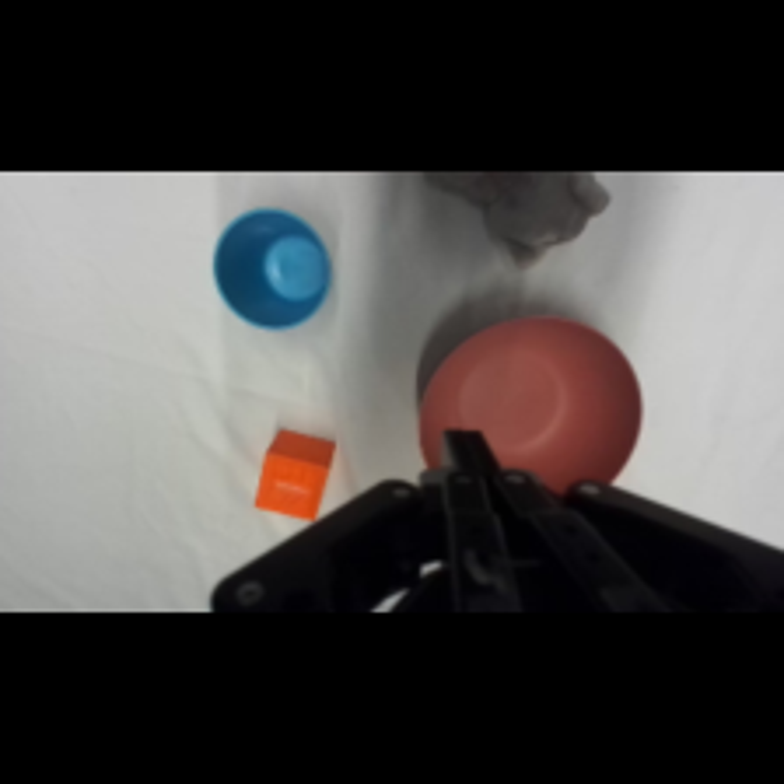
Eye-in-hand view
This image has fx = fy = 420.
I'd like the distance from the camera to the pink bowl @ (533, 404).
Its depth is about 38.9 centimeters.
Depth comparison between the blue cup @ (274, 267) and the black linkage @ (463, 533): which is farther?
The blue cup, by depth.
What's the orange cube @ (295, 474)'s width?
My estimate is 5.6 centimeters.
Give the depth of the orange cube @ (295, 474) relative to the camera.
Around 36.1 centimeters.
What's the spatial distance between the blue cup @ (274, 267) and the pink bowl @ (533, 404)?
approx 25.8 centimeters
